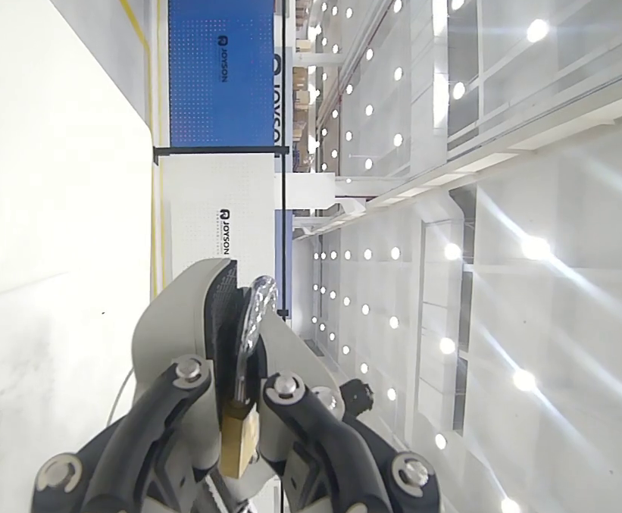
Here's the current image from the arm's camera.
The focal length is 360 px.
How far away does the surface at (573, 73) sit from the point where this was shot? 4934 millimetres
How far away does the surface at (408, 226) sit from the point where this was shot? 7877 millimetres
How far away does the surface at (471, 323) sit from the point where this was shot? 6633 millimetres
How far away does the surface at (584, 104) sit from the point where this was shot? 4850 millimetres
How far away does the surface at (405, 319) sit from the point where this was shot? 7872 millimetres
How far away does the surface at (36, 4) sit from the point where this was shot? 287 millimetres
